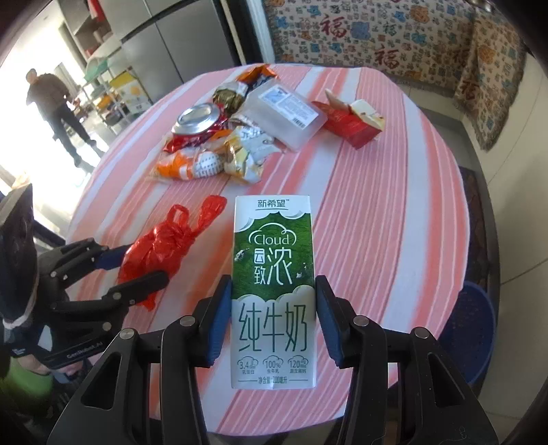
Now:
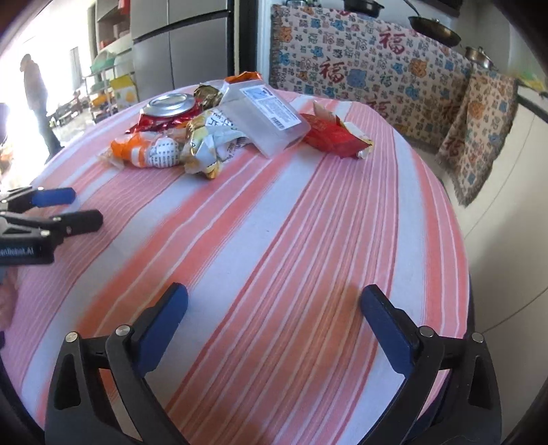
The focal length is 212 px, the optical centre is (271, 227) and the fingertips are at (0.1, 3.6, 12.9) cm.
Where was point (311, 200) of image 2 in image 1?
[336, 189]
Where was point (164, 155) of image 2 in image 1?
[209, 168]
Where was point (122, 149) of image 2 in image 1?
[169, 170]
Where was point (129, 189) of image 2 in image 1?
[186, 201]
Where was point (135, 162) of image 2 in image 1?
[184, 178]
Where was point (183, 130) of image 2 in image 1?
[219, 143]
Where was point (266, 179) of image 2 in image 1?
[298, 173]
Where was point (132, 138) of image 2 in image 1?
[175, 158]
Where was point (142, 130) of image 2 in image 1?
[180, 147]
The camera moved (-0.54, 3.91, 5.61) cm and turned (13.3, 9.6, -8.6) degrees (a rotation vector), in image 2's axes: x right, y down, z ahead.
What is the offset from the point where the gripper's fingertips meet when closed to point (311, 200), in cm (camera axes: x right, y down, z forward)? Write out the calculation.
Match in image 1: (336, 189)
Lens distortion: small
Without the rotation = (336, 189) rotated by (-13.3, -9.6, 8.6) degrees = (299, 246)
Shift in y = 246 - 200 = 46 px
Pixels from centre = 246 - 227 = 19 px
Depth = (focal length · move down - pixels from centre · move ahead) / shift = (212 · 3.91 - 19 · 5.61) / 46 = (828.92 - 106.59) / 46 = 722.33 / 46 = 15.7 cm
Right of the camera = (x - centre x) · depth / focal length = (311 - 271) · 15.7 / 212 = 3.0 cm
Down from the camera = (y - centre y) · depth / focal length = (200 - 227) · 15.7 / 212 = -2.0 cm
Offset = (right, down, depth) - fingertips = (3.0, -2.0, 15.7) - (0.1, 3.6, 12.9) = (2.9, -5.6, 2.8) cm
Between the fingers? no
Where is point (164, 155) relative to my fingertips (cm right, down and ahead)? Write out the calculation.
Match in image 1: (209, 168)
Lens distortion: too large to triangulate
Depth ≈ 16.9 cm
Right of the camera ≈ -9.9 cm
Down from the camera ≈ -6.6 cm
Offset = (right, down, depth) - fingertips = (-9.9, -6.6, 16.9) - (0.1, 3.6, 12.9) = (-10.0, -10.2, 4.0) cm
Between the fingers? no
